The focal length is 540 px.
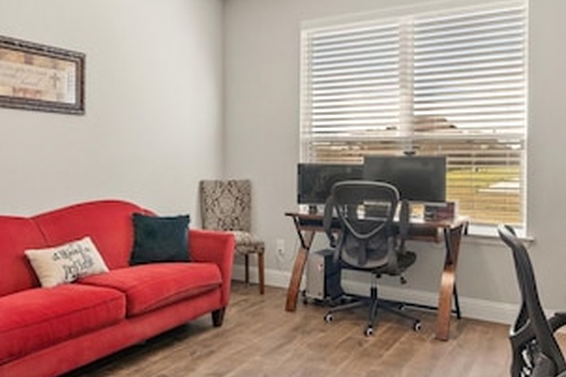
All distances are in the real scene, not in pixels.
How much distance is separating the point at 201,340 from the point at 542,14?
10.8ft

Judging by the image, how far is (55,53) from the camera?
3.52 meters

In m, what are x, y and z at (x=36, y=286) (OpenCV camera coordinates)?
(-1.49, 0.59, 3.13)

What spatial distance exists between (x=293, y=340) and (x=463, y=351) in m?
1.06

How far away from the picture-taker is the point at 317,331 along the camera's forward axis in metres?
3.80

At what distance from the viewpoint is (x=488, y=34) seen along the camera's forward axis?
165 inches

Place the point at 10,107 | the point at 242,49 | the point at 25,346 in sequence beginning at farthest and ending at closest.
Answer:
1. the point at 242,49
2. the point at 10,107
3. the point at 25,346

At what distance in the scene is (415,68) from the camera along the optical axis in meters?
4.46

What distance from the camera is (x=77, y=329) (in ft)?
8.88

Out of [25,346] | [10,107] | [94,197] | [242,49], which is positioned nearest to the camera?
[25,346]

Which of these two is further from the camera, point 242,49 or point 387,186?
point 242,49

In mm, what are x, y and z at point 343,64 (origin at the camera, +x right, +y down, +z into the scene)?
(519, -1098, 4774)

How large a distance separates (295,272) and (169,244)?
110cm

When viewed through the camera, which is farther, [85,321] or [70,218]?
[70,218]

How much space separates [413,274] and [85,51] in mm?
3081

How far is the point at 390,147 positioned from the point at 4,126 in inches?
118

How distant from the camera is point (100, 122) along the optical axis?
3.96 meters

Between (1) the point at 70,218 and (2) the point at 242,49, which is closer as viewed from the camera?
(1) the point at 70,218

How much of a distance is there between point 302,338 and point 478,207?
1.75m

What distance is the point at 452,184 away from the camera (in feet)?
14.4

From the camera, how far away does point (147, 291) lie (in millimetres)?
3140

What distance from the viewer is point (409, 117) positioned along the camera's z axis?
4.51 m

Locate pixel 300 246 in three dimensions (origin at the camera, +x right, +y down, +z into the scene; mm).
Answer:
(135, 498, 4716)
